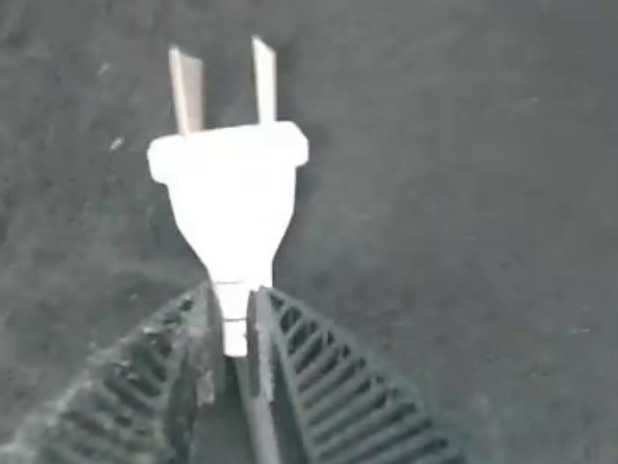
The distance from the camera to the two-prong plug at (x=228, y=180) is 119 millimeters.
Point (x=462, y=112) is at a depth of 138 millimeters.
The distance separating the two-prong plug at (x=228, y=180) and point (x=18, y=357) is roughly 46 millimeters.
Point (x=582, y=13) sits 142 millimeters from the camera.
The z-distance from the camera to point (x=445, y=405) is 149 millimeters.
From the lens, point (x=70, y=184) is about 118 millimeters away.
